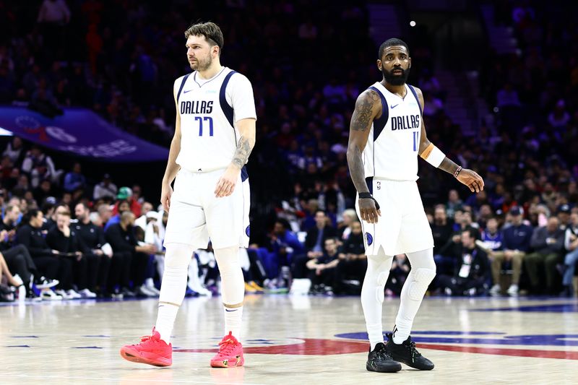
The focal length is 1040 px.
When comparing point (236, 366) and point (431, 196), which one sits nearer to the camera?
point (236, 366)

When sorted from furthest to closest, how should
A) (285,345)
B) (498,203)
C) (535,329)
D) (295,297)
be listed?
(498,203), (295,297), (535,329), (285,345)

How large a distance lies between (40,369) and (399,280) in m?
12.7

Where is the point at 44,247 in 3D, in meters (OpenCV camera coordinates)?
(-3.74, 0.84, 15.88)

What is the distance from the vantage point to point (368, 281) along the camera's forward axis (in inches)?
276

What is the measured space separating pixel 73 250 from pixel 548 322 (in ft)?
26.2

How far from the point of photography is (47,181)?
61.4 ft

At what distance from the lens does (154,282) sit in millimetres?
18109

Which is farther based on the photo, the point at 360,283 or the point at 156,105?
the point at 156,105

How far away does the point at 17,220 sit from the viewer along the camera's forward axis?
52.7 feet

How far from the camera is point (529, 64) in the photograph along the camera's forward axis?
92.0 ft

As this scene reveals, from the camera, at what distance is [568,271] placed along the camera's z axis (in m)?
18.1

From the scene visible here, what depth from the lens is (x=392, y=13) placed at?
102 ft

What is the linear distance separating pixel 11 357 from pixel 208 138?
208 cm

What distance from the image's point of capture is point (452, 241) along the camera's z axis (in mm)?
18531

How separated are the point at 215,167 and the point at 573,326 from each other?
218 inches

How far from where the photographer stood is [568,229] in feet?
59.7

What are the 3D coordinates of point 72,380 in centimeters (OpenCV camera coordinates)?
(-124, 107, 594)

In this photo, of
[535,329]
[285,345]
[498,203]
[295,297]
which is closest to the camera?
[285,345]

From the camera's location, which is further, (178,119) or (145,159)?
(145,159)

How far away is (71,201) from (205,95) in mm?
11849

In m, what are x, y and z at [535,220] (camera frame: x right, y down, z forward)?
(4.58, 0.52, 19.33)

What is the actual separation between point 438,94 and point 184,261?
2176 centimetres
